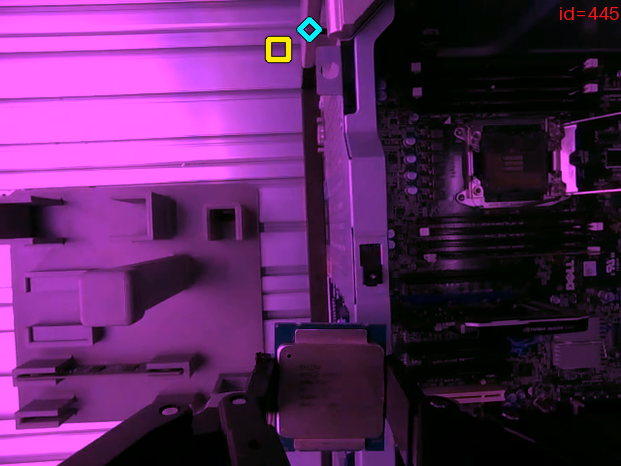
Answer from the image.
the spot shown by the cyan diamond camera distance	9.1 inches.
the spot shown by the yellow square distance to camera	13.4 inches.
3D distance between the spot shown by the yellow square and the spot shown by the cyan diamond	4.7 inches.
